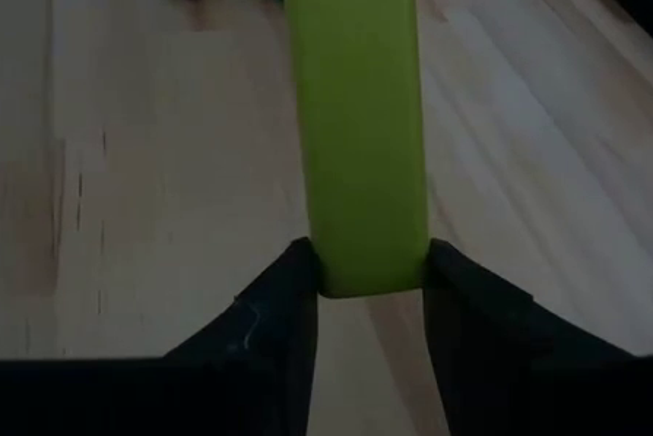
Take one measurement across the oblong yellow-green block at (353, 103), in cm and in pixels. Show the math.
Actual span ≈ 2.3 cm
Edge pixels: (298, 107), (419, 100)
Span in the image = √((419 − 298)² + (107 − 100)²) = 121 px
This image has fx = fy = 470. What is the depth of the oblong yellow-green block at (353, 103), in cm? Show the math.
Depth = focal length × actual span ÷ span in the image = 470 × 2.3 ÷ 121 = 8.9 cm
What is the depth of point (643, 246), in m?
0.23
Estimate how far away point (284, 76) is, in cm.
25.0
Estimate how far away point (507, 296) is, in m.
0.08
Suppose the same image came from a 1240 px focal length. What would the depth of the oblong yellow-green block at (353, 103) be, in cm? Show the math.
Depth = focal length × actual span ÷ span in the image = 1240 × 2.3 ÷ 121 = 23.6 cm
